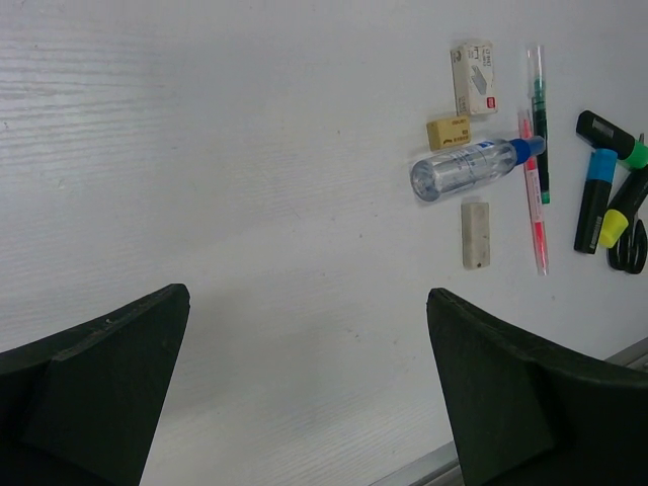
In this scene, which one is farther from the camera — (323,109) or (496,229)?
(496,229)

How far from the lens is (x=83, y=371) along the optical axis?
8.3 cm

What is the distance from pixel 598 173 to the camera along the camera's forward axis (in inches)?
15.37

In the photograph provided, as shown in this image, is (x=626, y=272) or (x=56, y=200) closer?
(x=56, y=200)

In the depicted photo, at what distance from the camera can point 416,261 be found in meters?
0.311

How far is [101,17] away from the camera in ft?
0.682

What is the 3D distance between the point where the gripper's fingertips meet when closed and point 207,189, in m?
0.120

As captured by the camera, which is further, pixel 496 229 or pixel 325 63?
pixel 496 229

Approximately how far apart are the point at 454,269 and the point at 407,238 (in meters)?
0.056

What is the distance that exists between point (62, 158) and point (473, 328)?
0.213 metres

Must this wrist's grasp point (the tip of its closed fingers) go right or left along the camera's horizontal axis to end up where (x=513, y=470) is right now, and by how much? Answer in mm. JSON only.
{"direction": "right", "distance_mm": 48}

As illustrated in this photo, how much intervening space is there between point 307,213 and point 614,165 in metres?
0.335

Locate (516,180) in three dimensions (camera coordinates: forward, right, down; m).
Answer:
(0.355, 0.178, -0.062)

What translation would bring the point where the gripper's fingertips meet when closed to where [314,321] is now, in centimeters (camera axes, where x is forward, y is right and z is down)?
(12.6, 0.2, 3.3)

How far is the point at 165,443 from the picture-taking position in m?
0.237

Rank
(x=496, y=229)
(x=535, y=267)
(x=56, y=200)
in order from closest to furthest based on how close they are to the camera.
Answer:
(x=56, y=200), (x=496, y=229), (x=535, y=267)

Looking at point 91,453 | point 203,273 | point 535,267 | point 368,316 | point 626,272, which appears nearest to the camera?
point 91,453

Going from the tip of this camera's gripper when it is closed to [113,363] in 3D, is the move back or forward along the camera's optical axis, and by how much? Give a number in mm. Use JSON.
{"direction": "back", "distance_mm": 54}

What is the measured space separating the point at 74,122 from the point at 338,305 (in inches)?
7.63

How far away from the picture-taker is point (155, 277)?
228 mm

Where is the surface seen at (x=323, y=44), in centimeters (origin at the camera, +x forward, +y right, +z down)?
(26.4, 0.2, -13.8)

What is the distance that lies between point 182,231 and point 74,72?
0.099 m

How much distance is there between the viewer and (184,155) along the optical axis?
0.757 ft

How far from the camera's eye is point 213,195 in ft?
0.785

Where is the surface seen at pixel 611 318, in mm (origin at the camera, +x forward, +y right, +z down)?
(436, 325, 77)

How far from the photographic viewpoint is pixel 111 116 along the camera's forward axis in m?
0.213

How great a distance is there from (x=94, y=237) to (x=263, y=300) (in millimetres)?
104
